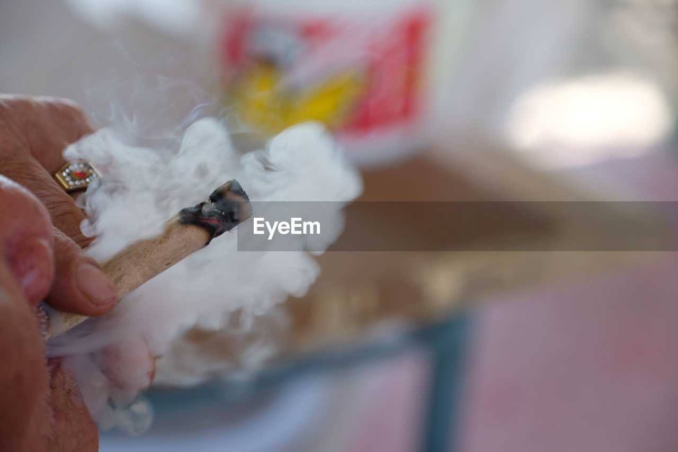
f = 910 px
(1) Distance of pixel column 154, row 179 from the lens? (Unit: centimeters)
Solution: 39.5
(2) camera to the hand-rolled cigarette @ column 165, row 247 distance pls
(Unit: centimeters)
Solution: 29.8
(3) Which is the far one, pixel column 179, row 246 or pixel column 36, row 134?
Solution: pixel column 36, row 134
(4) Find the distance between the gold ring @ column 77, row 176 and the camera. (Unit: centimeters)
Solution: 37.1
